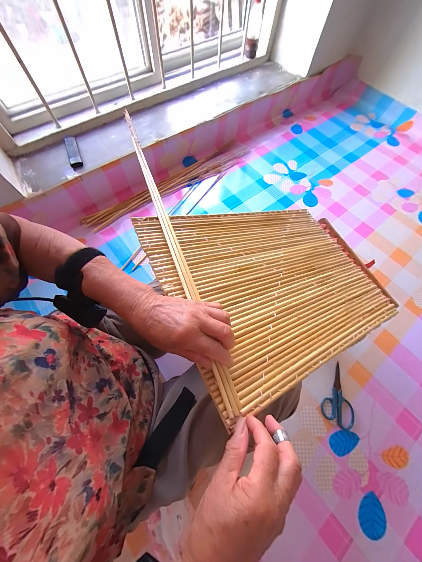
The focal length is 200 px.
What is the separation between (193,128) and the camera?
0.944 m

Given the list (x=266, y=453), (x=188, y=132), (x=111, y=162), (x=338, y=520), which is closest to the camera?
(x=266, y=453)

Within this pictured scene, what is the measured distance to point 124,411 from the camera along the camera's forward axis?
26.3 centimetres

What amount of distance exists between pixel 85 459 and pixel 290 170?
115.6 centimetres

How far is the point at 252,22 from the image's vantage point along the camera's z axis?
0.824 m

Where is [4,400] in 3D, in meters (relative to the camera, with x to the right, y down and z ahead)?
(-0.165, 0.096, 0.161)

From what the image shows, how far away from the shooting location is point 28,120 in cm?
77.2

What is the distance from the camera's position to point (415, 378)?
2.082 ft

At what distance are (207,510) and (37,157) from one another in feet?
3.649

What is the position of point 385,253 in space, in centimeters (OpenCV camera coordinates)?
(70.9, -11.4, 81.9)

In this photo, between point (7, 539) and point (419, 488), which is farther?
point (419, 488)

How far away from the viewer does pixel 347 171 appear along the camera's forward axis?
966mm

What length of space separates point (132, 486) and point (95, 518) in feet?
0.344

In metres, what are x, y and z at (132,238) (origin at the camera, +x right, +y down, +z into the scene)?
(-0.324, -0.175, 0.838)

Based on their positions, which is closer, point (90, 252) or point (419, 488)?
point (90, 252)

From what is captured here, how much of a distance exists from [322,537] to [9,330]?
0.799 m

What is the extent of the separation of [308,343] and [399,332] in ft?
1.975

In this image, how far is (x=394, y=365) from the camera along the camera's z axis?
25.65 inches

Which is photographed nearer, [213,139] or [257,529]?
[257,529]

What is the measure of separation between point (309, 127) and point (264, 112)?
0.877 feet

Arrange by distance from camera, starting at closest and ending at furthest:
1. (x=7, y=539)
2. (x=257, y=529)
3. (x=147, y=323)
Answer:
(x=7, y=539)
(x=257, y=529)
(x=147, y=323)

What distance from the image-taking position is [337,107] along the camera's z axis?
3.721 ft

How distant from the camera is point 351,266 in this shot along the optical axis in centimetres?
49.2
